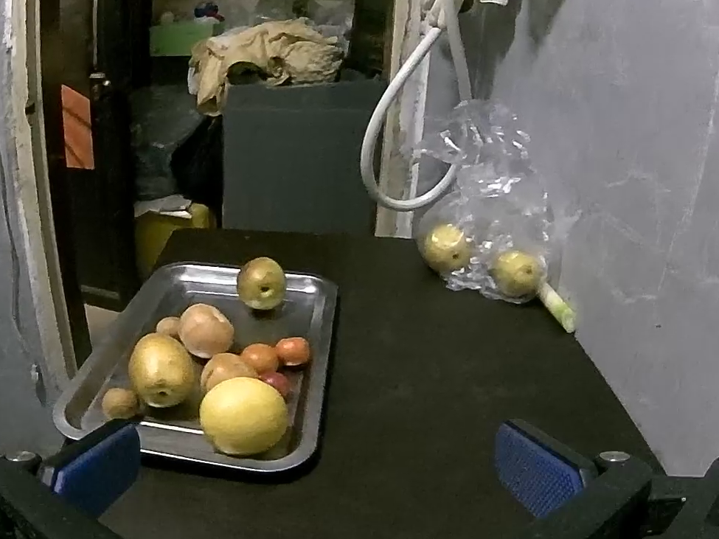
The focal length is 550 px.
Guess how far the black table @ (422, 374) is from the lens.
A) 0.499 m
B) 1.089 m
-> A
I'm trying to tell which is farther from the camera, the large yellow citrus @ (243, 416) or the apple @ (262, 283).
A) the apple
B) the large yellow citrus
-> A
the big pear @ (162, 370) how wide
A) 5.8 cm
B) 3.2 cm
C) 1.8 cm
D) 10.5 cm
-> A
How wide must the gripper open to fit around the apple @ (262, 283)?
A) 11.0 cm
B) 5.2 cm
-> B
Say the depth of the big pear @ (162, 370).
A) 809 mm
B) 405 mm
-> B
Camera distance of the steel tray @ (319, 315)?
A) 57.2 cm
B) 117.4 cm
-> A
